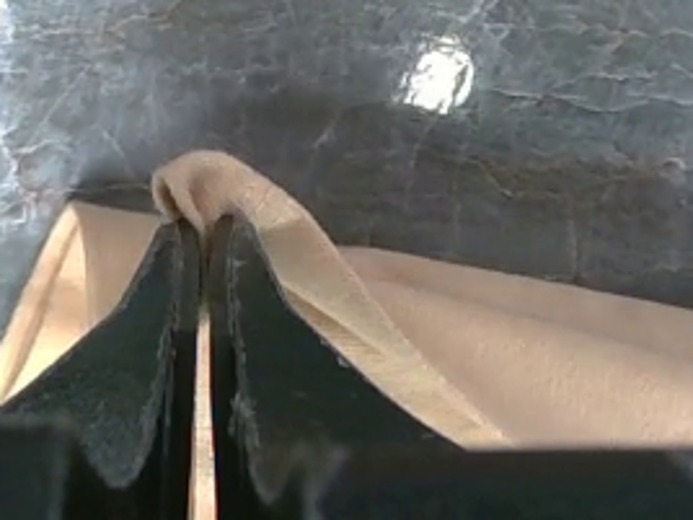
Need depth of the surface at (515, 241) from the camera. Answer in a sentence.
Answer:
I'd estimate 221 millimetres.
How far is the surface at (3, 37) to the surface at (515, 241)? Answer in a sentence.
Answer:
That's roughly 114 millimetres.
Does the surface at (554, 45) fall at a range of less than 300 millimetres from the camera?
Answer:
Yes
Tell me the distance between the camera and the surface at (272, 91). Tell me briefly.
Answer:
198 millimetres from the camera.
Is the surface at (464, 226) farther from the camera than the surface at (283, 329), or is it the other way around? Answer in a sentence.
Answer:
The surface at (464, 226) is more distant.
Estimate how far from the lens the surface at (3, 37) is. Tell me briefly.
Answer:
Around 185 millimetres.
